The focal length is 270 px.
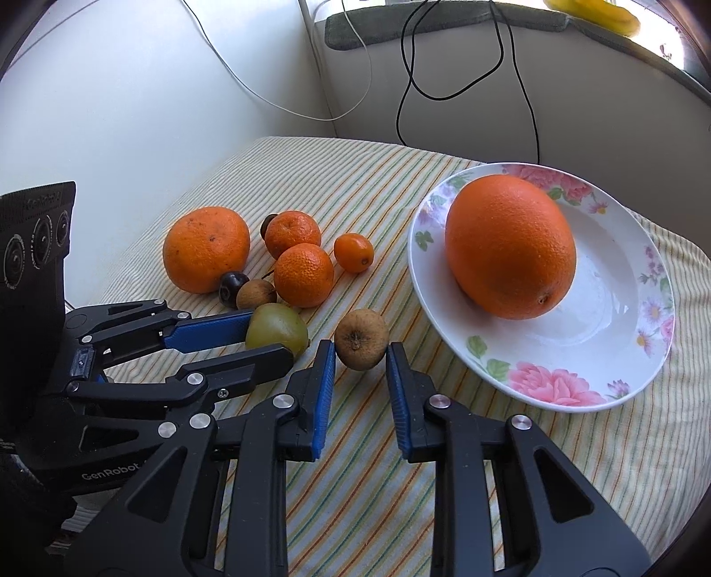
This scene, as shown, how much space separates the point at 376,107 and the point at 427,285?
1.521ft

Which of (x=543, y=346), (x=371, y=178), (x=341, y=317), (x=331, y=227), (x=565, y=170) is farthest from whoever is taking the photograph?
(x=565, y=170)

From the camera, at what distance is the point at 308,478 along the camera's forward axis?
0.102 meters

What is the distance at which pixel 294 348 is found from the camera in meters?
0.133

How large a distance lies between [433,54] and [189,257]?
0.436 meters

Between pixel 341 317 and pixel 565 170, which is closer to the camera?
pixel 341 317

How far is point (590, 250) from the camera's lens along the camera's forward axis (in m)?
0.138

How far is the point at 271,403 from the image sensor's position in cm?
7.5

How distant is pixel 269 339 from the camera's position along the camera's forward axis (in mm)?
128

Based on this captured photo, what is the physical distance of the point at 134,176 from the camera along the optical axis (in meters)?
0.268

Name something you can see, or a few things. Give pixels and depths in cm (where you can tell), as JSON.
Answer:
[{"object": "brown fruit", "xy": [360, 339], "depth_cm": 11.4}, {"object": "floral plate", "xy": [622, 368]}]

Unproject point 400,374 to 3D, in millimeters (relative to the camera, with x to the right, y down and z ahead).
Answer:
(16, 34, 94)

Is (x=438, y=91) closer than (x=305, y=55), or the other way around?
(x=438, y=91)

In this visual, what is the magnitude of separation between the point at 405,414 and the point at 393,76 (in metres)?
0.499

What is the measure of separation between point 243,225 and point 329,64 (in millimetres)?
447

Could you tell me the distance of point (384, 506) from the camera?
0.289 ft

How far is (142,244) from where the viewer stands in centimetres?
28.4

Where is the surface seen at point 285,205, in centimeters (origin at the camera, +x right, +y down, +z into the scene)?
(-6.8, -7.1, 24.8)
